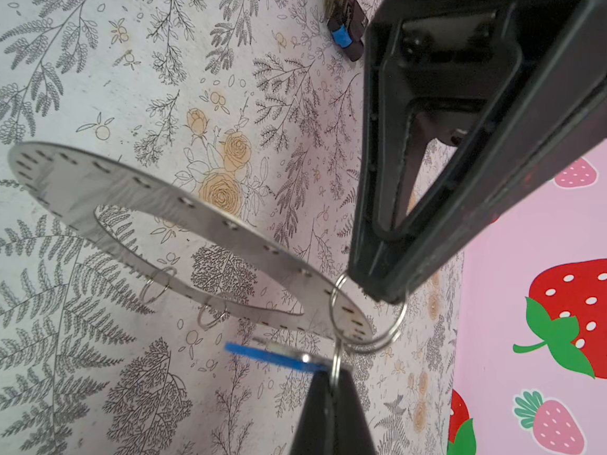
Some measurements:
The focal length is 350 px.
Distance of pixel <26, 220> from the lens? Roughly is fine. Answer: 20 centimeters
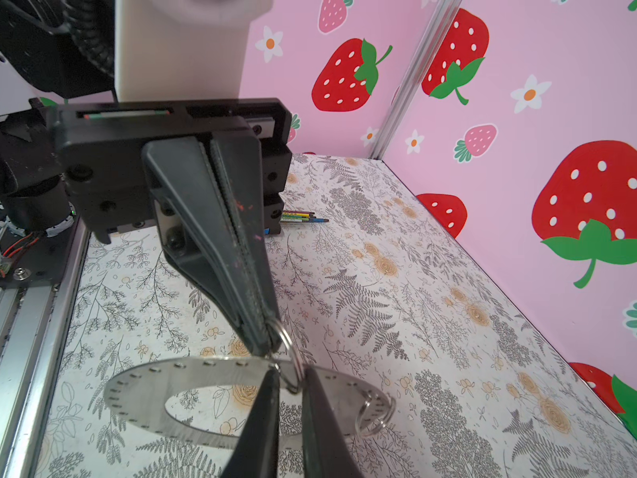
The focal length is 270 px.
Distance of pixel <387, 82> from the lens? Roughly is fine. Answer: 75 centimeters
